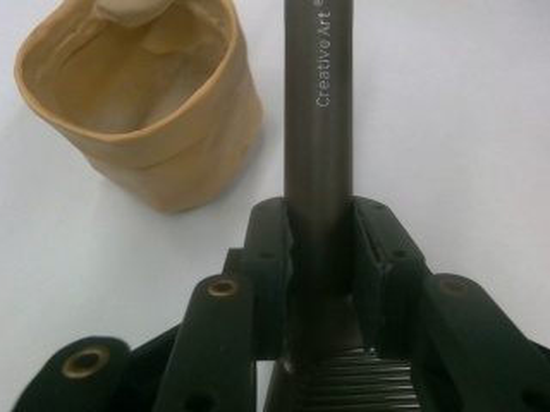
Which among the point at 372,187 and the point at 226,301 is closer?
the point at 226,301

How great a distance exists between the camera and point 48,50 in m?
0.130

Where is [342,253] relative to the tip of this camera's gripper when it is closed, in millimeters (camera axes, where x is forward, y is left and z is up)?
(-26, -4, -3)

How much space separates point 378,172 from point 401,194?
0.017 metres

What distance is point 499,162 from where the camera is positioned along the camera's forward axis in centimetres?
20.4

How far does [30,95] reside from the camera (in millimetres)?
116

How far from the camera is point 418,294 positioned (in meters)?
0.072

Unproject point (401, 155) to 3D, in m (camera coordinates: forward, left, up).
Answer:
(0.203, -0.069, 0.028)

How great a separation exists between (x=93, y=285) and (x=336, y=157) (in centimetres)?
14.1

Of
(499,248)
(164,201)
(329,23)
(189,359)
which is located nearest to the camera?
(189,359)

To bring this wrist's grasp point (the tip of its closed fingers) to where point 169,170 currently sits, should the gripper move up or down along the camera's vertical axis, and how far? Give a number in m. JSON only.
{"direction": "up", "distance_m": 0.021}

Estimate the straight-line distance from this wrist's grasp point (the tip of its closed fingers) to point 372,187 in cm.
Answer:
9.3

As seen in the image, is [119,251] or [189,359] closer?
[189,359]

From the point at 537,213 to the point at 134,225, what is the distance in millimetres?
208

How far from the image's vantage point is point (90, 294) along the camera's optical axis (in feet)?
0.561

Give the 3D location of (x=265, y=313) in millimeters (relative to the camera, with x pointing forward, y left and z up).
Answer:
(70, 2, -20)

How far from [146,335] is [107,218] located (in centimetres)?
6.0

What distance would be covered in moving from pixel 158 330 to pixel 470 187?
6.80 inches

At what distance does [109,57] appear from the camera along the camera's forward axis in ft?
0.511

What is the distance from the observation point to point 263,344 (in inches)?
2.81

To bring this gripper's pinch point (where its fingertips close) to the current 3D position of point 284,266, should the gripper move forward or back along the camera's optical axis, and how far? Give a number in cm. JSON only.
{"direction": "back", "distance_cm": 3.9}

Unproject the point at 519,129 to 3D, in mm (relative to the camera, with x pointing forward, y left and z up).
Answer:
(212, -142, 44)

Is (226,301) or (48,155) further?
(48,155)

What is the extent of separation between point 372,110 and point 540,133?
100mm

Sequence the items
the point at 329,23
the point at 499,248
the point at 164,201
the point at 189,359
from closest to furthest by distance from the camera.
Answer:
the point at 189,359 → the point at 329,23 → the point at 164,201 → the point at 499,248

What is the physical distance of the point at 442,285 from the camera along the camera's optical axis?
0.227 feet

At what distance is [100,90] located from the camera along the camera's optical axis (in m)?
0.161
